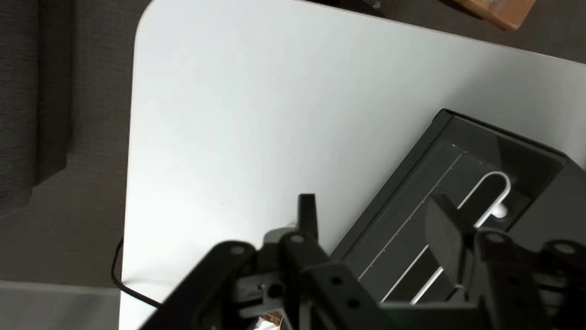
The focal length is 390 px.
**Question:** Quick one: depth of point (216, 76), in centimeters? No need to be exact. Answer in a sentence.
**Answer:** Its depth is about 48 cm.

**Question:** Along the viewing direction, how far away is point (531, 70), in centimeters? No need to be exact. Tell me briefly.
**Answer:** 50 cm.

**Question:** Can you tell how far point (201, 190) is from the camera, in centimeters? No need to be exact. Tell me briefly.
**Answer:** Somewhere near 52 cm.

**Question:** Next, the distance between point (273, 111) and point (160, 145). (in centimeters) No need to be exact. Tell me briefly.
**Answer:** Estimated: 15 cm.

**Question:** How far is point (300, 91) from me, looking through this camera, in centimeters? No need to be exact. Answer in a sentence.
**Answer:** I'd estimate 49 cm.

